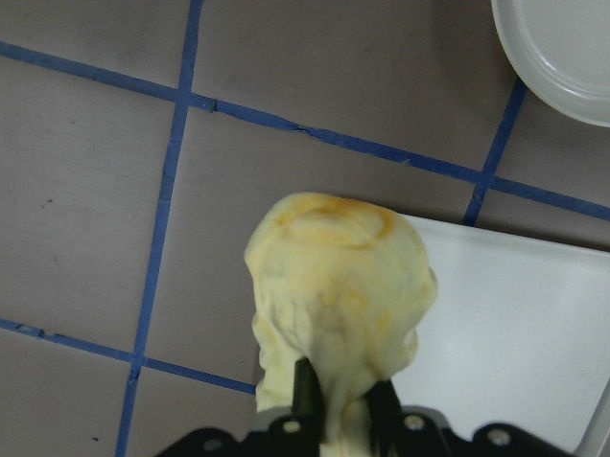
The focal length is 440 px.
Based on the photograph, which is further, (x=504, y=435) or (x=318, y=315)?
(x=318, y=315)

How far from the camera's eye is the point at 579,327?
0.365 metres

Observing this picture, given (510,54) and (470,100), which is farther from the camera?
(470,100)

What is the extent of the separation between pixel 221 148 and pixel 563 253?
0.281 meters

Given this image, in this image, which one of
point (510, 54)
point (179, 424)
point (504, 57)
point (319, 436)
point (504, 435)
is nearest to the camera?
point (504, 435)

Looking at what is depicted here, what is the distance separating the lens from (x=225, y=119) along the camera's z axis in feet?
1.100

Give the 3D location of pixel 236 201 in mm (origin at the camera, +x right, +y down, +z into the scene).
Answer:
(-55, -21, 355)

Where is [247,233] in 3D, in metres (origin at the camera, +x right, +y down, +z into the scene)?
(-0.047, 0.004, 0.362)

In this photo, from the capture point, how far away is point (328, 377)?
0.446 ft

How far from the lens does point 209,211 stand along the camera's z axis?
14.11 inches

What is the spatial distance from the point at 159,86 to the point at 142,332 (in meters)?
0.212

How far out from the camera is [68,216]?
0.367 meters

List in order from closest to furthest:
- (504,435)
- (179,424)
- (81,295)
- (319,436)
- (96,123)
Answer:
(504,435)
(319,436)
(96,123)
(81,295)
(179,424)

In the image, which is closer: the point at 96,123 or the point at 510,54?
the point at 510,54

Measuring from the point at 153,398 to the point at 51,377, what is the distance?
98mm

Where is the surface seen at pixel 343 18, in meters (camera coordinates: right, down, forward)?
(0.027, -0.147, 0.309)

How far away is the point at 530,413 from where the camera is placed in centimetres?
39.2

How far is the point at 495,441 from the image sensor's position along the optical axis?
103 mm

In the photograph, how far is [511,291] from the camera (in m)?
0.360

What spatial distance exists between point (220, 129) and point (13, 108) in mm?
162

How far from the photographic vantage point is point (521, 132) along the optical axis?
1.063ft

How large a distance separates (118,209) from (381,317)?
0.953 ft

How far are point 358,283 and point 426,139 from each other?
222mm
